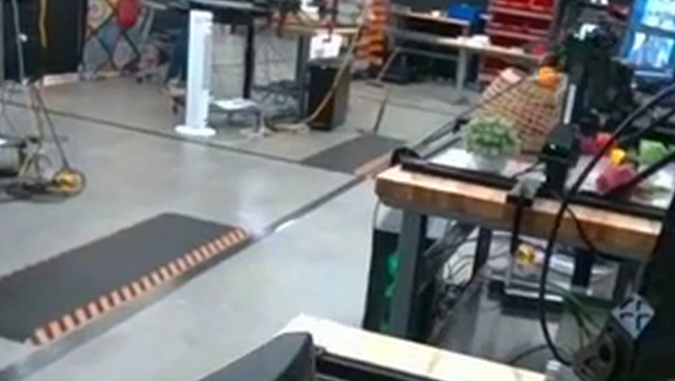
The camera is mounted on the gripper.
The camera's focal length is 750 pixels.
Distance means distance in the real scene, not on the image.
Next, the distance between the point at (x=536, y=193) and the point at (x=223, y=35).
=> Approx. 4.61 metres.
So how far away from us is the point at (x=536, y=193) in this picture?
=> Approx. 1.81 metres.
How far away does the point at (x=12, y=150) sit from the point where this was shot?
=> Approx. 4.33 metres.
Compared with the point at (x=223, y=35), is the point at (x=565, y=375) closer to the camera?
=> Yes.
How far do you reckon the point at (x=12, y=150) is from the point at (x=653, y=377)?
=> Approx. 4.20 metres.
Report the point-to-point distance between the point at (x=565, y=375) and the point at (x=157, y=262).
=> Approx. 2.89 metres.
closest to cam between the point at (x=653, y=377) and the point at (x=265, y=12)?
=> The point at (x=653, y=377).
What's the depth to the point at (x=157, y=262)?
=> Approx. 3.52 metres.
